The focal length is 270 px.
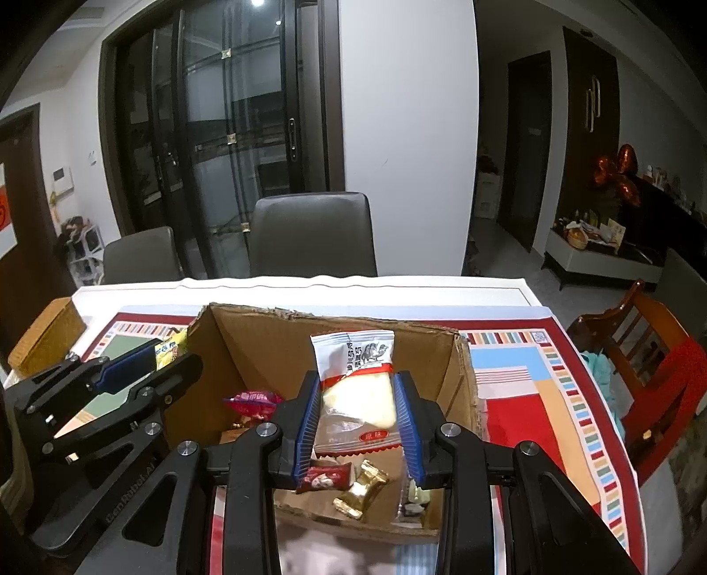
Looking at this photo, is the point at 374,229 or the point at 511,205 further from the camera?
the point at 511,205

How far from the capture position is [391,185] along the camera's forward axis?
1117mm

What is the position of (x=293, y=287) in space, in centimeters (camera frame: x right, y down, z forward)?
(-12.8, -3.5, 53.7)

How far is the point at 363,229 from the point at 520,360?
1.800 feet

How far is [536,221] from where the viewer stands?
2.111 meters

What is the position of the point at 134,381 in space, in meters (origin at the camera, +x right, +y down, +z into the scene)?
(-0.133, 0.045, 0.117)

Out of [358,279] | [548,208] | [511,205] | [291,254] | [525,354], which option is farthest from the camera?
[511,205]

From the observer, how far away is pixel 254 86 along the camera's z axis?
0.926m

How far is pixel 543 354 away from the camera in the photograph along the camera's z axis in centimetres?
35.6

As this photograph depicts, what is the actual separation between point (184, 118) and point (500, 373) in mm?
1713

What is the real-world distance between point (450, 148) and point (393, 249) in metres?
0.559

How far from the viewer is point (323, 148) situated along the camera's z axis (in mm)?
1100

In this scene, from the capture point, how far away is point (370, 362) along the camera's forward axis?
12.5 centimetres

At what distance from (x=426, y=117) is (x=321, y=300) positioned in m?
0.952

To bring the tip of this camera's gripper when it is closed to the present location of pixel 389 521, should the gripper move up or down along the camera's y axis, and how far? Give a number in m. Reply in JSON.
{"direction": "down", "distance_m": 0.163}

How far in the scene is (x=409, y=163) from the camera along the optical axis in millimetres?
1052

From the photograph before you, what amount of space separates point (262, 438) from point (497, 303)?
0.501m

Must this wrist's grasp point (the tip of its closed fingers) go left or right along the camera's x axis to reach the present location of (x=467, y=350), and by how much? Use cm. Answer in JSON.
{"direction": "right", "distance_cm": 7.7}

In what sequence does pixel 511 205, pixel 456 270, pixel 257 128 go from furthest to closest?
pixel 511 205, pixel 456 270, pixel 257 128

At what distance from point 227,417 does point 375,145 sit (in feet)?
3.677

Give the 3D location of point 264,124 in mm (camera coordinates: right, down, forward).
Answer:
(-449, -868, 1053)

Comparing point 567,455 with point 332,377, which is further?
point 567,455

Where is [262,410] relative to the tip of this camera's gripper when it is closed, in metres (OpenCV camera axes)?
(-0.096, 0.069, 0.118)

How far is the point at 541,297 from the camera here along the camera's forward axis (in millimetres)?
1688

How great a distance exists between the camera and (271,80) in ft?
2.992

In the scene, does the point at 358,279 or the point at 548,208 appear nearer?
the point at 358,279

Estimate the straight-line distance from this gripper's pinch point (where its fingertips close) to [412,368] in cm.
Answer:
10.8
